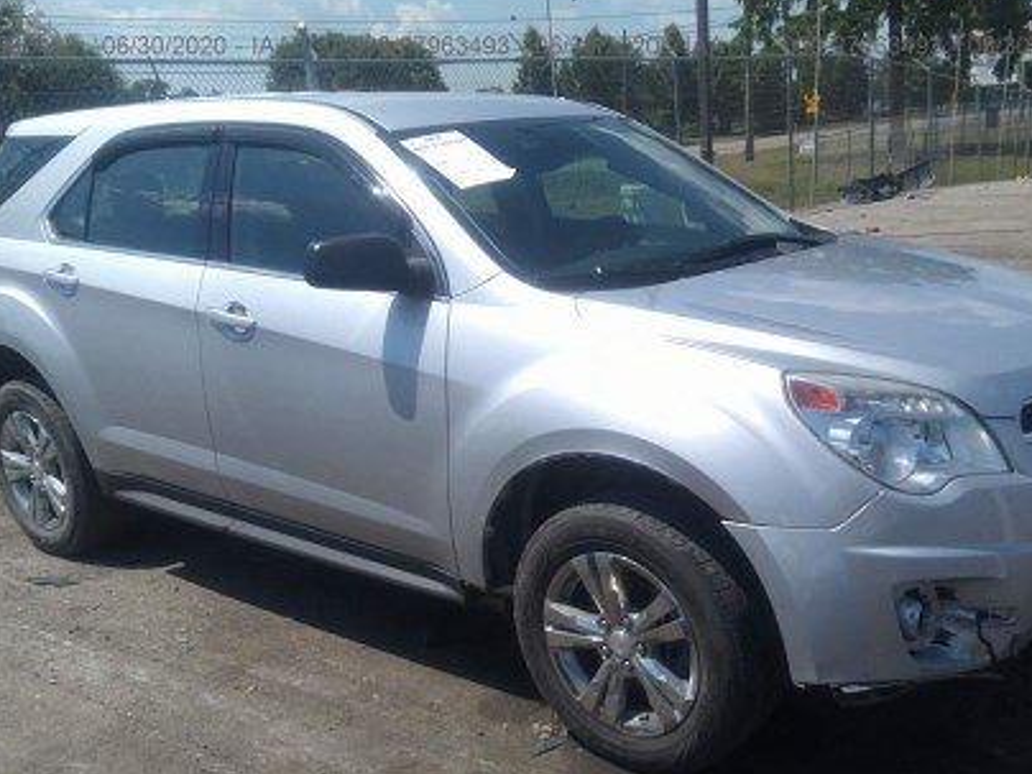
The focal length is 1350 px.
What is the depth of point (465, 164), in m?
4.246
